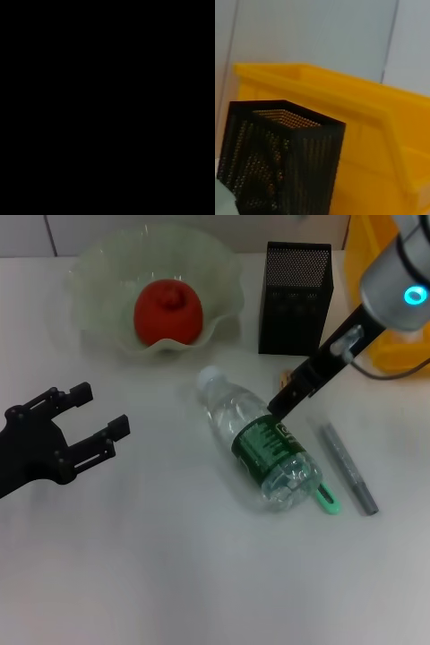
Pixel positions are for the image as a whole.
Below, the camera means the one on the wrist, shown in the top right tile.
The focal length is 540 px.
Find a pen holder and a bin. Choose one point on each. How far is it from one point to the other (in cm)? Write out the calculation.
Pen holder: pixel (277, 187), depth ≈ 40.8 cm
Bin: pixel (357, 138), depth ≈ 49.8 cm
Gap in the image plane ≈ 8.2 cm
Depth gap = 49.8 - 40.8 = 9.0 cm
Total distance = √(gap in the image plane² + depth gap²) = √(8.2² + 9.0²) = 12.2 cm
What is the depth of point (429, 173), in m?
0.566
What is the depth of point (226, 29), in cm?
60.2
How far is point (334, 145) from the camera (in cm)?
43.9
